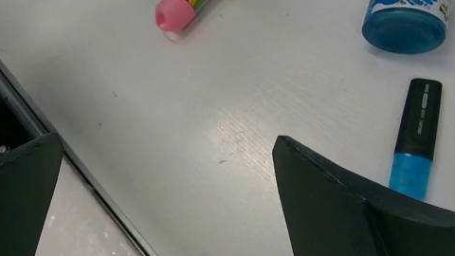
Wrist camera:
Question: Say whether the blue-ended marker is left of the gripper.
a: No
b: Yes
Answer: a

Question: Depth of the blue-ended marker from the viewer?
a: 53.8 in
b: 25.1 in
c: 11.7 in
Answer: c

